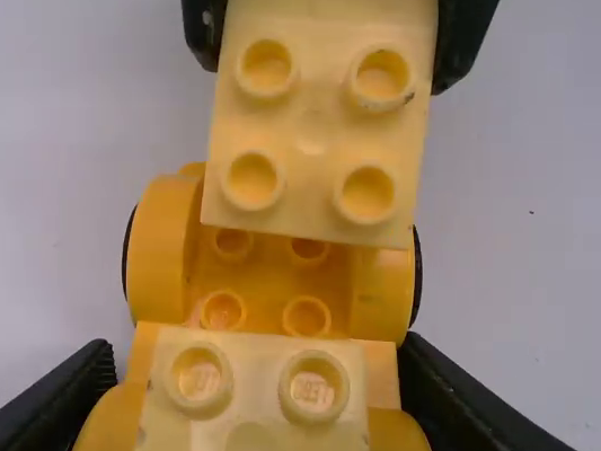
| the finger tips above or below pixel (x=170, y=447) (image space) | Above. |
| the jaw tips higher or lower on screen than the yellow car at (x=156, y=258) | Lower. |
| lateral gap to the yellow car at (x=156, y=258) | 1.8 cm to the left. |
